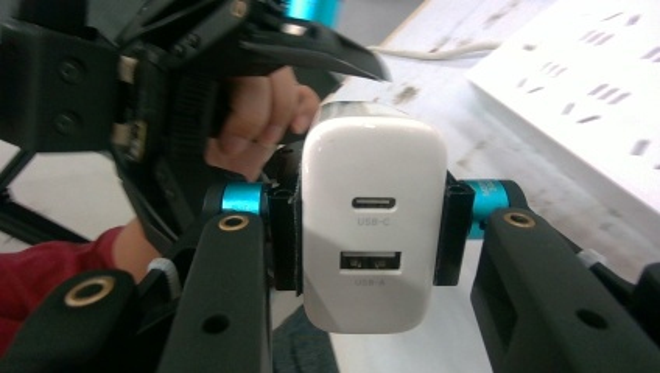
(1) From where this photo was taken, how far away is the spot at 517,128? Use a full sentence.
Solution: The spot at 517,128 lies at roughly 0.21 m from the camera.
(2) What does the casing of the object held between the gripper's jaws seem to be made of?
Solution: White glossy plastic
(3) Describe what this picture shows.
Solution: A black gripper with blue parts holds a white charger with USB-C and USB-A ports, with a person's hand behind it and a white slotted object on a pale, worn surface to the right.
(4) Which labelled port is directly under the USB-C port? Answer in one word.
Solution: USB-A
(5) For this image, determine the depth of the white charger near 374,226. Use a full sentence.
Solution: The picture puts the white charger near 374,226 at a depth of 0.08 m.
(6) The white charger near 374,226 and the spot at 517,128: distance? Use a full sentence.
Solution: The white charger near 374,226 and the spot at 517,128 are 0.17 m apart.
